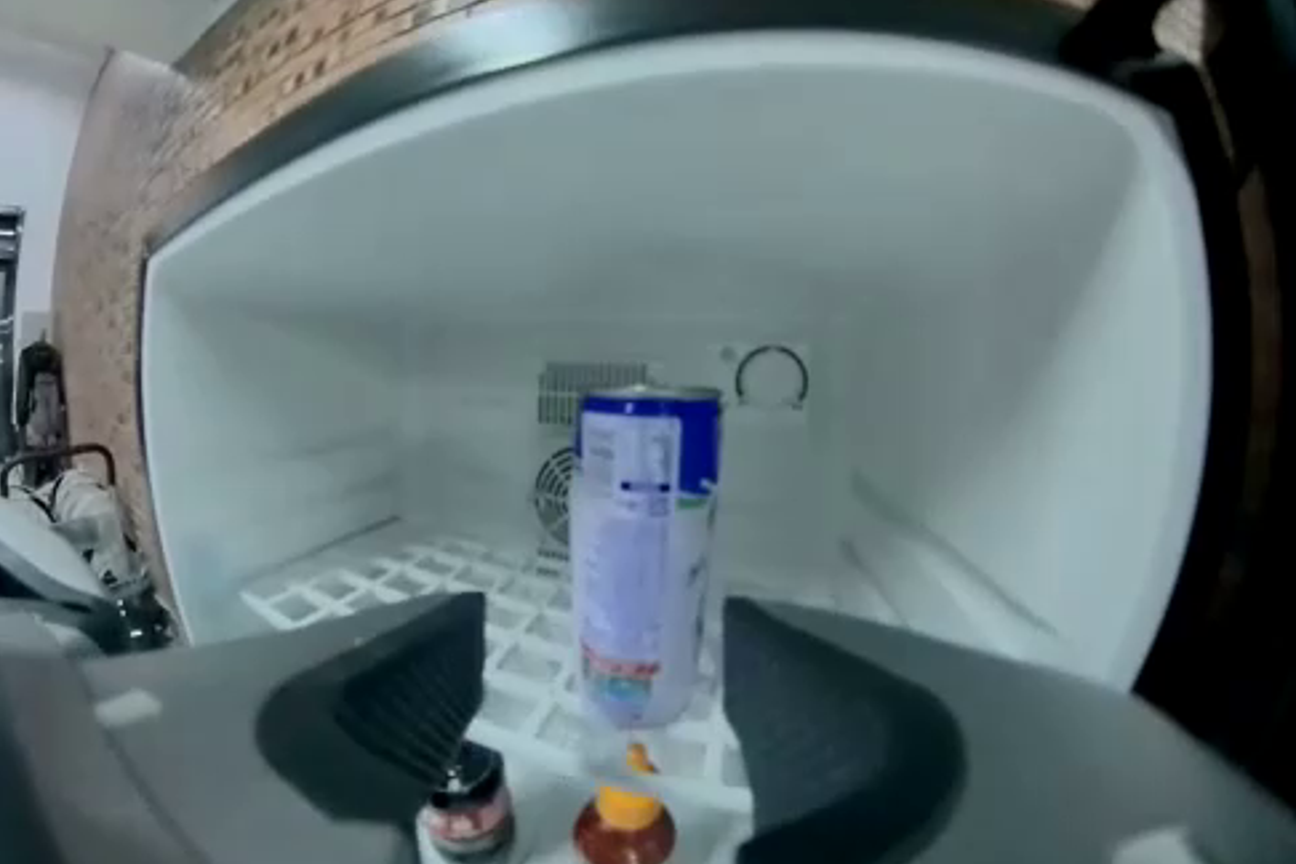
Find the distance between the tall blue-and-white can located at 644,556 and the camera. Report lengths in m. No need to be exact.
0.12 meters.
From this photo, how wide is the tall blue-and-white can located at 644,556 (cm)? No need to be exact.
5 centimeters.
